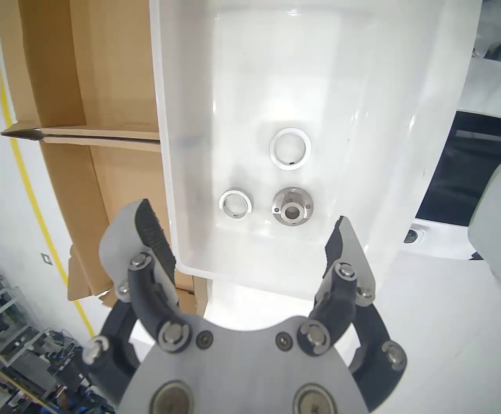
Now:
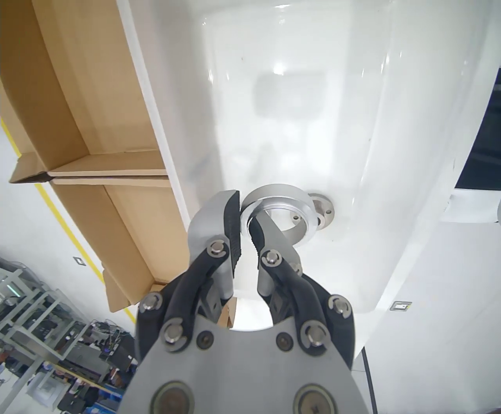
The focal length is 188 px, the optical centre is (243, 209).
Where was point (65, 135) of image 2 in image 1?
[67, 100]
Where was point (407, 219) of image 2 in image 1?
[381, 222]
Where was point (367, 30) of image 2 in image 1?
[351, 43]
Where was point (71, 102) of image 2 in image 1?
[81, 71]
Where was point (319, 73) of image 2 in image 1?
[309, 74]
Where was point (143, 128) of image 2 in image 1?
[144, 104]
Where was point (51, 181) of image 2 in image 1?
[41, 139]
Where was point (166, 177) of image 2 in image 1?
[158, 142]
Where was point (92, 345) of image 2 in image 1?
[42, 356]
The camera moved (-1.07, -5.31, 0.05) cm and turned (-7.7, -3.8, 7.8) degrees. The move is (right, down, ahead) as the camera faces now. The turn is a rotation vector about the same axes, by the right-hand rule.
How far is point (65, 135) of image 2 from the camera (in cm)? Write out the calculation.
Same point in image 1: (67, 100)
Lens distortion: too large to triangulate
Depth ≈ 24.8 cm
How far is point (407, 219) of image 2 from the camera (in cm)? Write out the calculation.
Same point in image 1: (381, 222)
Lens distortion: too large to triangulate
Depth ≈ 23.0 cm
